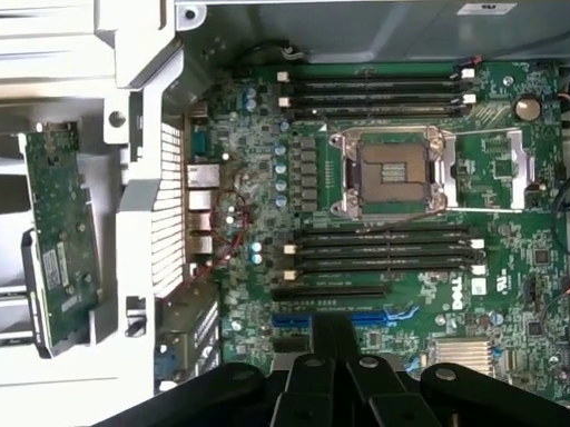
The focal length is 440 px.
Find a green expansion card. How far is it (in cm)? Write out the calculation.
Location: (59, 254)
Opposite edges: (46, 130), (69, 345)
Apparent span = √((69 - 46)² + (345 - 130)²) = 216 px
Real span ≈ 15.5 cm
Depth = focal length · real span / apparent span = 440 · 15.5 / 216 = 31.6 cm
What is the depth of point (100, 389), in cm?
36.9
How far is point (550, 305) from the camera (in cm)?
35.4
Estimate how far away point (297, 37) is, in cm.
29.8
